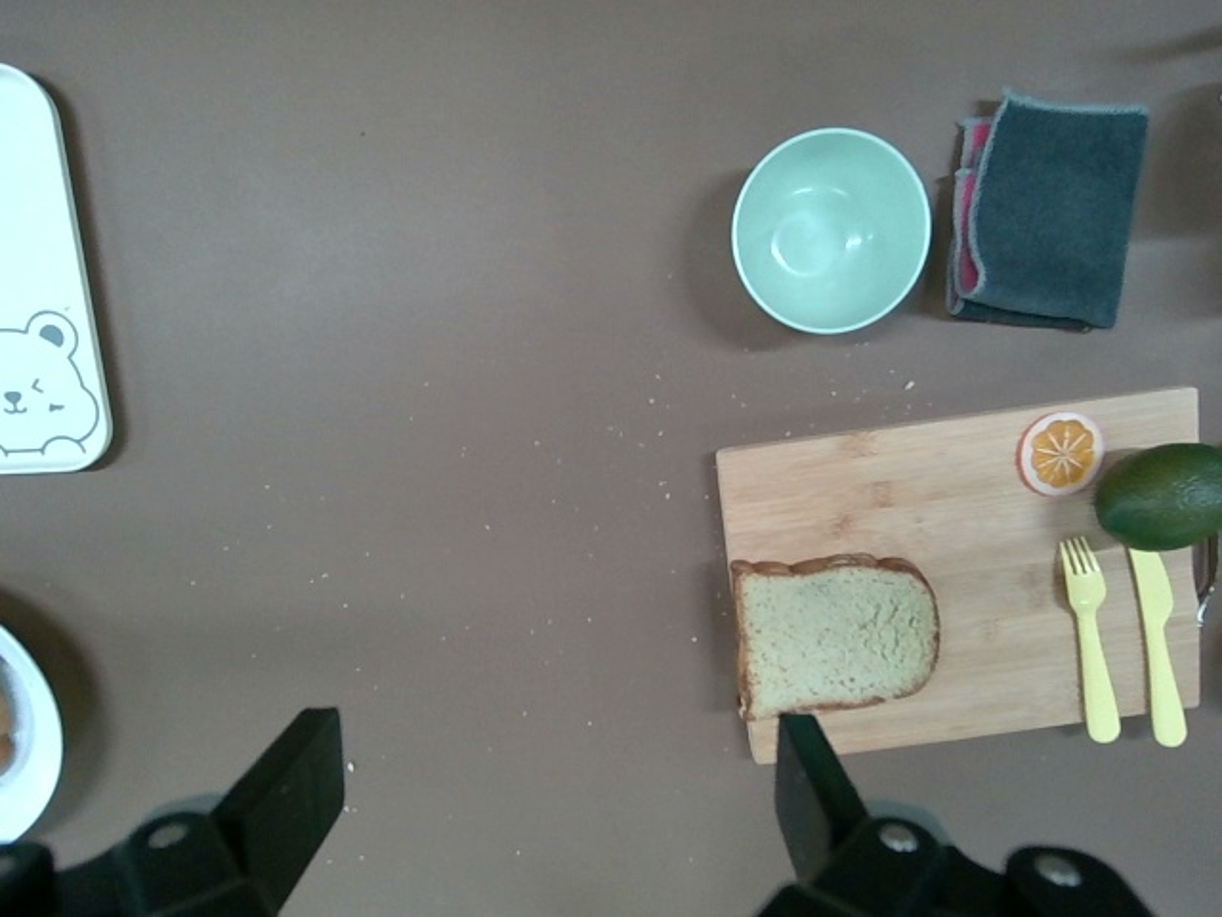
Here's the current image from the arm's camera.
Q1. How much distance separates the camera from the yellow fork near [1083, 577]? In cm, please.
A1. Approximately 51 cm

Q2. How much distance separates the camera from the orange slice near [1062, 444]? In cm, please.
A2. Approximately 50 cm

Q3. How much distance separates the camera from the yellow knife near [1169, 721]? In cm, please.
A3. Approximately 53 cm

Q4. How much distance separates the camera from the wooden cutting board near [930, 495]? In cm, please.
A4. Approximately 51 cm

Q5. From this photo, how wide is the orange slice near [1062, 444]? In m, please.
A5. Approximately 0.06 m

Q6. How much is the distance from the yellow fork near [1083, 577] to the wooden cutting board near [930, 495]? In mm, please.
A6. Approximately 121 mm

